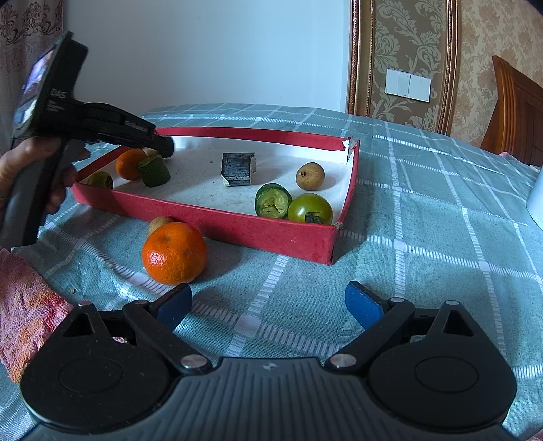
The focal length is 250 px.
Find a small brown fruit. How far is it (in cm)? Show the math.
Location: (310, 176)
Edge pixels: (296, 176), (324, 176)
Size in pixels = 324 − 296 = 28 px
Actual size ≈ 2.9 cm
Distance from the camera = focal length × actual size ÷ size in pixels = 250 × 2.9 ÷ 28 = 25.9 cm
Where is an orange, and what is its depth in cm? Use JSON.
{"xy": [174, 251], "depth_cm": 14.9}
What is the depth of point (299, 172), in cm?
25.1
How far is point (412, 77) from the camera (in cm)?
64.7
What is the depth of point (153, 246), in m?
0.15
